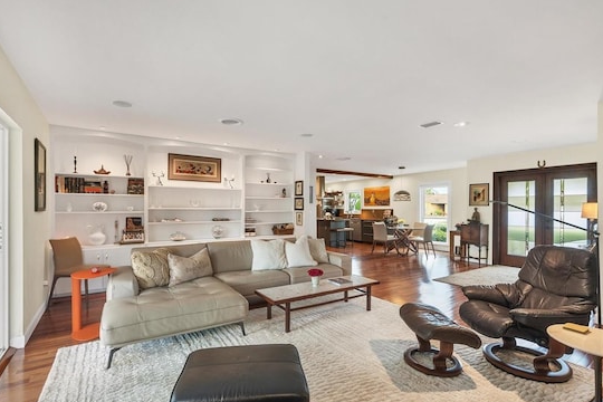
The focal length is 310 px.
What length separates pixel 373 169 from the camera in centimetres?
898

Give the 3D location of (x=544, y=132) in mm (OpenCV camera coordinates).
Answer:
(3657, -1030, 4767)

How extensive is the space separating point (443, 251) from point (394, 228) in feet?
6.22

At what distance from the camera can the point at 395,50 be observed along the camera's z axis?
231 centimetres

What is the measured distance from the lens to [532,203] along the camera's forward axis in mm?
6533

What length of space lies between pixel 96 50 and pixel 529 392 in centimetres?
394

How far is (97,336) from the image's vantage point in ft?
9.51

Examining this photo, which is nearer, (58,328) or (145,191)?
(58,328)

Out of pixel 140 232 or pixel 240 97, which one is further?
pixel 140 232

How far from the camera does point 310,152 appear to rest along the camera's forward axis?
6500 millimetres

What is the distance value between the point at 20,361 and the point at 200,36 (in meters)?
2.94

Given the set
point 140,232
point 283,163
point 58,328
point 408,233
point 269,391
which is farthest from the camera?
point 408,233

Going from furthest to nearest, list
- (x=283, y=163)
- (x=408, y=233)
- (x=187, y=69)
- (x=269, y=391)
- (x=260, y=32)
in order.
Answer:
(x=408, y=233)
(x=283, y=163)
(x=187, y=69)
(x=260, y=32)
(x=269, y=391)

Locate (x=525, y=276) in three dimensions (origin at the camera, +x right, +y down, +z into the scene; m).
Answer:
(2.20, 0.75, 3.06)

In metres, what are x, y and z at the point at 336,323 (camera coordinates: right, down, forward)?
(0.38, 1.33, 3.29)

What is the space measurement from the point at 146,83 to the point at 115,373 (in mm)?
2488

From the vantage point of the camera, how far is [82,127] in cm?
450

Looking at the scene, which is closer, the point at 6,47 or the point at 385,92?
the point at 6,47

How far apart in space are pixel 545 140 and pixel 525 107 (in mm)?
2385

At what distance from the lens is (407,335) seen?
3003 millimetres

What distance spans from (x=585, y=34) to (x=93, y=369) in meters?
4.26

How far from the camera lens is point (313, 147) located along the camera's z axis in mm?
6012

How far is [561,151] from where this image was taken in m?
6.06
